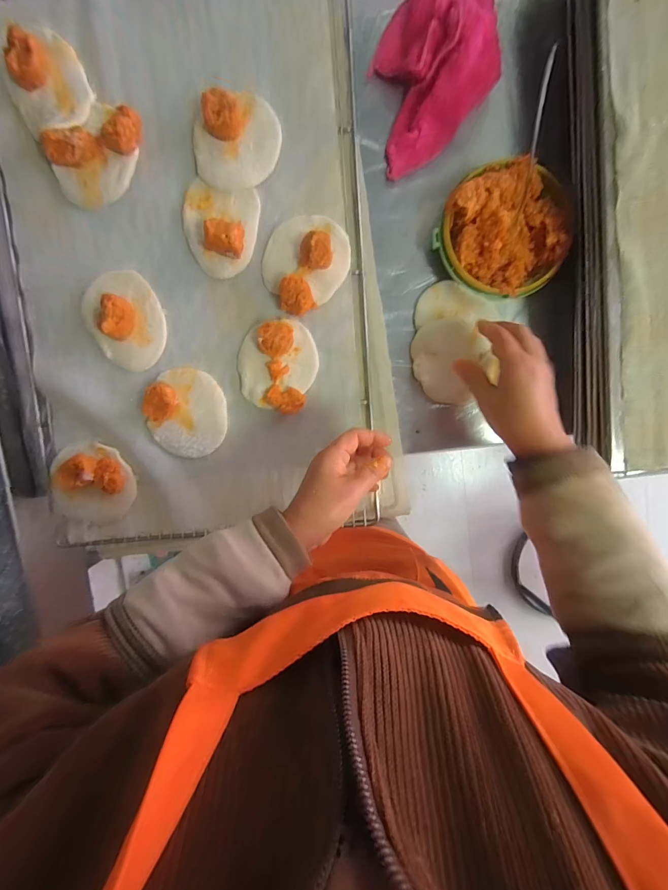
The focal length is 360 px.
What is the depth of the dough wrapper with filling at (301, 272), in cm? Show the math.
Edge pixels: (302, 215), (302, 316)
Real span ~ 10.9 cm
Span in the image = 316 - 215 = 101 px
Distance from the camera = focal length * real span / span in the image = 360 * 10.9 / 101 = 38.9 cm
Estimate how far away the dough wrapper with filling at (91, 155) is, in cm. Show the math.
Edge pixels: (98, 102), (98, 208)
Real span ~ 11.1 cm
Span in the image = 208 - 102 = 106 px
Distance from the camera = focal length * real span / span in the image = 360 * 11.1 / 106 = 37.7 cm
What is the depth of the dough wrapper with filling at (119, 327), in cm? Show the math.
Edge pixels: (126, 270), (126, 371)
Real span ~ 11.0 cm
Span in the image = 371 - 270 = 101 px
Distance from the camera = focal length * real span / span in the image = 360 * 11.0 / 101 = 39.2 cm
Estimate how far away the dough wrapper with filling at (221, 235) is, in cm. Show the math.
Edge pixels: (218, 190), (218, 280)
Real span ~ 9.6 cm
Span in the image = 280 - 190 = 90 px
Distance from the camera = focal length * real span / span in the image = 360 * 9.6 / 90 = 38.4 cm
